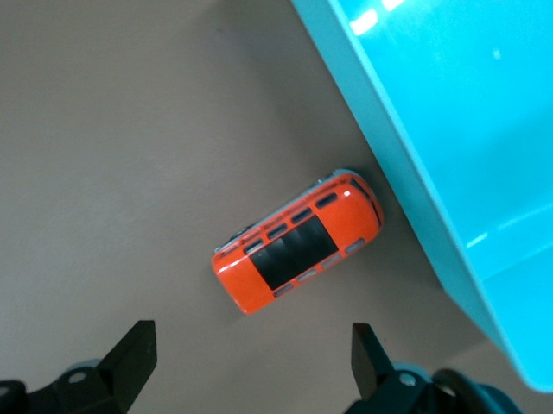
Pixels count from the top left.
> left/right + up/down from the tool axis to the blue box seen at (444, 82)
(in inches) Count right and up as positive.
[+5.3, +5.6]
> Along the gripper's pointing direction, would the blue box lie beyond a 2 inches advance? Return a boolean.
true
